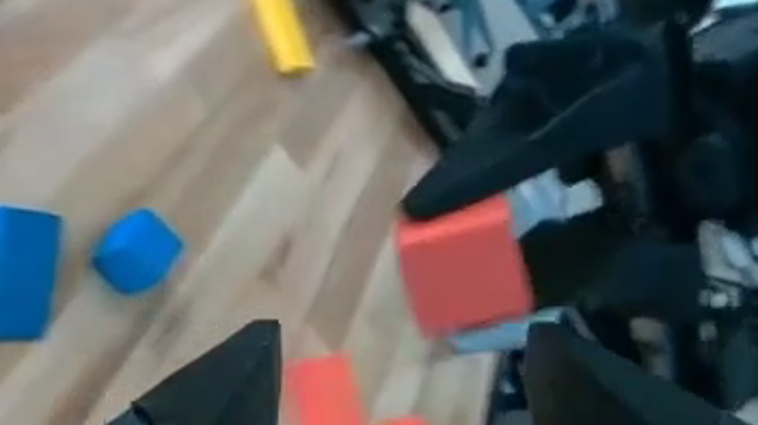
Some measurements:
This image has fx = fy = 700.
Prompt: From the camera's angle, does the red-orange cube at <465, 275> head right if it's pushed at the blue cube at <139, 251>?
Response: No

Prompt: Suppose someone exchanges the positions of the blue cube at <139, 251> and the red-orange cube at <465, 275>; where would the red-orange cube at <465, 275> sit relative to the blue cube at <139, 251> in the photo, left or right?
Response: Left

